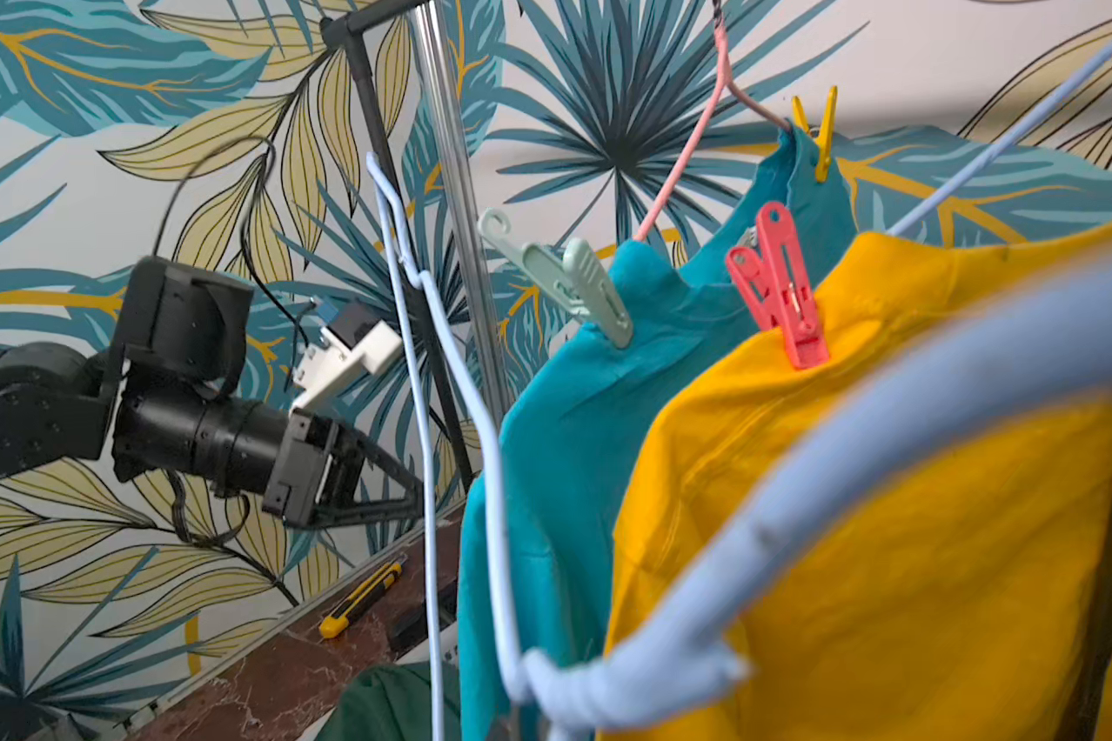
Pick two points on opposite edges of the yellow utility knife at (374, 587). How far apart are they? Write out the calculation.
Real span ≈ 14.3 cm
Endpoints: (320, 633), (405, 562)
Span in the image = sqrt((405 - 320)^2 + (633 - 562)^2) = 111 px
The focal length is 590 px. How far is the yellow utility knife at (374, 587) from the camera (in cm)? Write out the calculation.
Distance from the camera = focal length * real span / span in the image = 590 * 14.3 / 111 = 76.0 cm
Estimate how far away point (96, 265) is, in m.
0.650
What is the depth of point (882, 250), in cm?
20.2
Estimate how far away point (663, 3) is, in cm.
66.0
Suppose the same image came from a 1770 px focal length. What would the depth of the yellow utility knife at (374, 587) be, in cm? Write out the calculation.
Distance from the camera = focal length * real span / span in the image = 1770 * 14.3 / 111 = 228.0 cm
